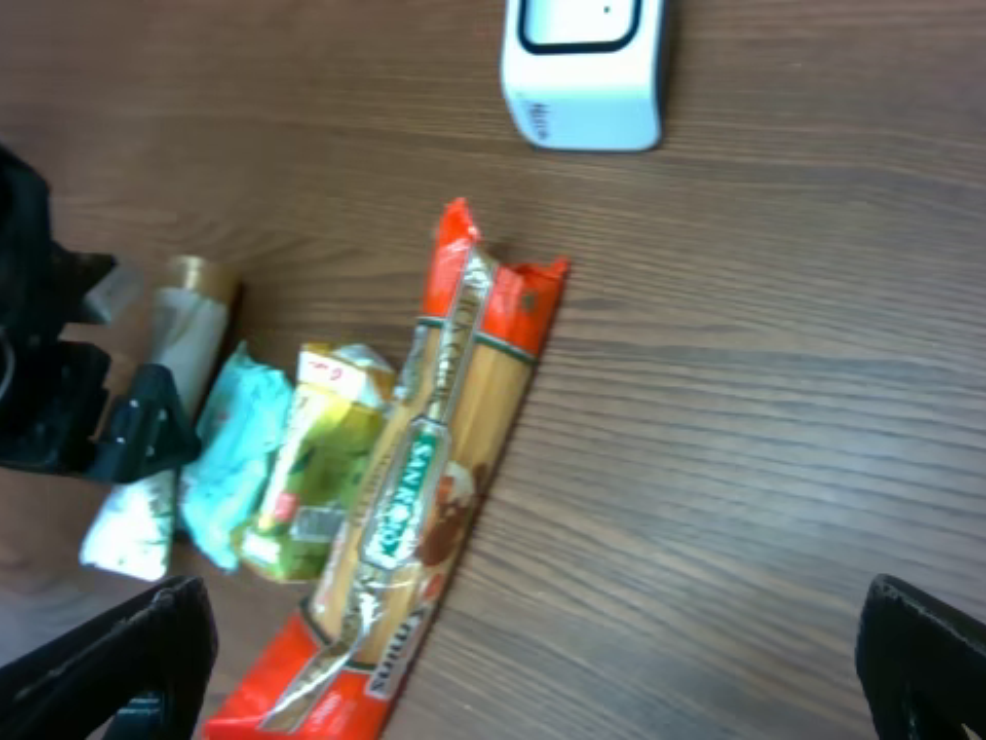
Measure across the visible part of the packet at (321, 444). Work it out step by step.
True size ≈ 13.5 cm
Edge pixels: (273, 578), (357, 346)
Apparent size = √((357 − 273)² + (578 − 346)²) = 247 px
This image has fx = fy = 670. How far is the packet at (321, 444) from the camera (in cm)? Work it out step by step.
Depth = focal length × true size ÷ apparent size = 670 × 13.5 ÷ 247 = 36.6 cm
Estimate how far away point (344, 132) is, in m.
0.497
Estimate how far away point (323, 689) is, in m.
0.331
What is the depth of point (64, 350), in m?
0.350
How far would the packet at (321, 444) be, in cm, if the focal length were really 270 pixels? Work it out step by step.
Depth = focal length × true size ÷ apparent size = 270 × 13.5 ÷ 247 = 14.8 cm
